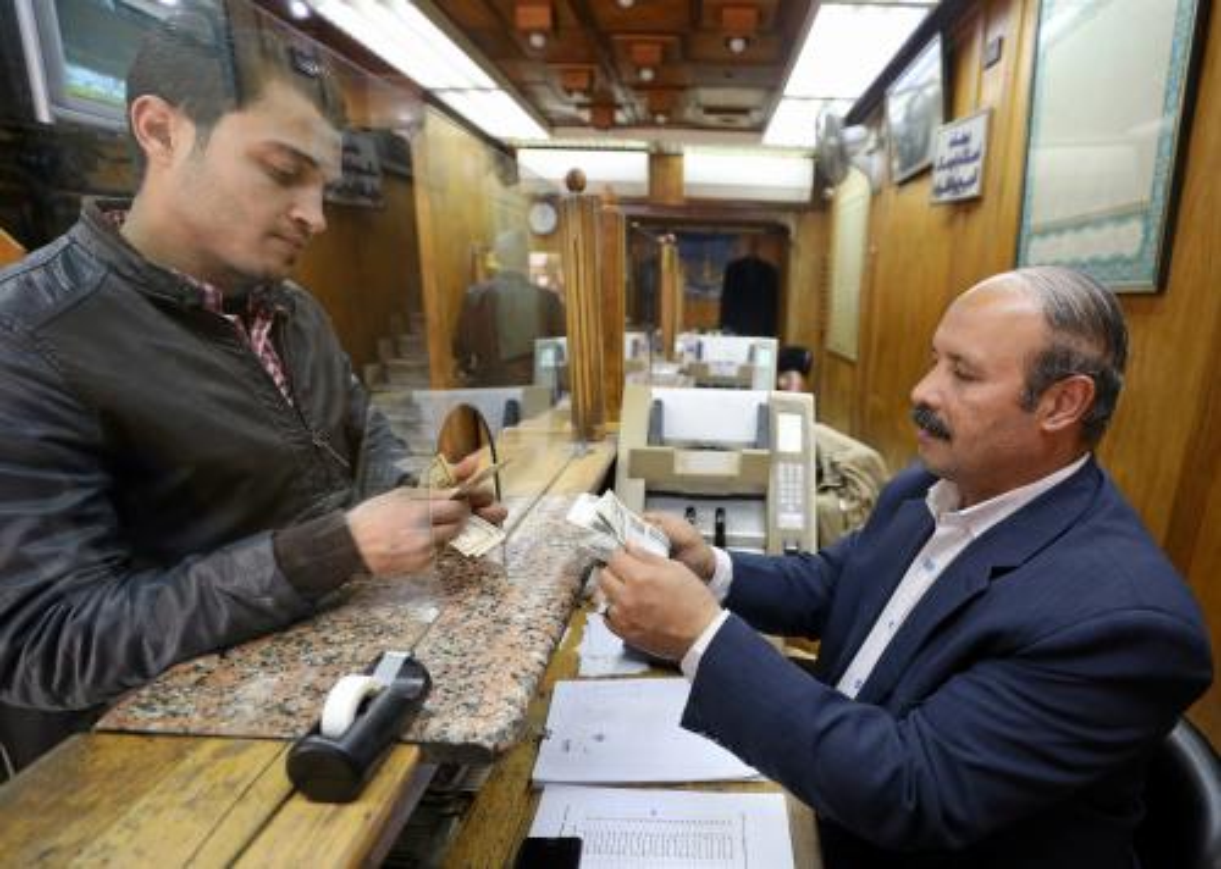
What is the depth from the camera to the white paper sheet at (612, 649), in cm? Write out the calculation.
Edge pixels: (578, 666), (650, 666)
True span across the view ≈ 13.5 cm
Span in the image = 650 - 578 = 72 px
Focal length ≈ 620 px
Distance = focal length * true span / span in the image = 620 * 13.5 / 72 = 116.2 cm
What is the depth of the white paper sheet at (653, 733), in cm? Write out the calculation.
Edge pixels: (533, 778), (759, 773)
True span across the view ≈ 34.5 cm
Span in the image = sqrt((759 - 533)^2 + (778 - 773)^2) = 226 px
Distance = focal length * true span / span in the image = 620 * 34.5 / 226 = 94.6 cm
